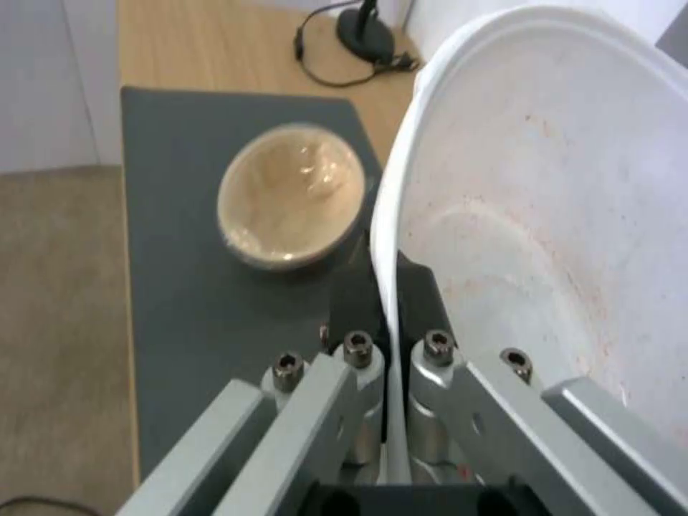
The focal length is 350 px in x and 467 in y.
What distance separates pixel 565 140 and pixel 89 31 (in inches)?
53.51

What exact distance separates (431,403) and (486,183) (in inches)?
5.07

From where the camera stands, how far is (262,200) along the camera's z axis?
46.5 centimetres

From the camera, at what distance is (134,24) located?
602 mm

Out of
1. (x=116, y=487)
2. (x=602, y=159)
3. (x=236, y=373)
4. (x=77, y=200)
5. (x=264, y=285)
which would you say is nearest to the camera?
(x=602, y=159)

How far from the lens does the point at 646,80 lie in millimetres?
161

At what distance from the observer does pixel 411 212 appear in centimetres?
17.9

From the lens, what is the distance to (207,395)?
362 mm

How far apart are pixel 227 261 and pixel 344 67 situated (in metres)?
0.465

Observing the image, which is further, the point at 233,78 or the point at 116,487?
the point at 116,487

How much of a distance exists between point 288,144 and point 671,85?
1.316ft

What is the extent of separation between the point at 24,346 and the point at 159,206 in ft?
2.975

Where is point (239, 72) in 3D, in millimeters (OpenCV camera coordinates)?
(-194, -252, 630)

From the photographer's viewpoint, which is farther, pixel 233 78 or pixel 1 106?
pixel 1 106

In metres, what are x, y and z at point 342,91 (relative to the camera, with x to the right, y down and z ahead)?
(-0.006, -0.252, 0.707)

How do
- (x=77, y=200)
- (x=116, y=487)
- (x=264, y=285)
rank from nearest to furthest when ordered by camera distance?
(x=264, y=285)
(x=116, y=487)
(x=77, y=200)

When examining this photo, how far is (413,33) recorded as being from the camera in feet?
3.090

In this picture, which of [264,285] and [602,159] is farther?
[264,285]

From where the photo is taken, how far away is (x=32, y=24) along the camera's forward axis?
101.3 centimetres

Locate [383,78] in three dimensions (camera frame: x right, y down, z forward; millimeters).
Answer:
(86, -302, 784)

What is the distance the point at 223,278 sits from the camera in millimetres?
429

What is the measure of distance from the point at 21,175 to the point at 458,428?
166.8 cm

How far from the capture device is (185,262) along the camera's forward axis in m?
0.423
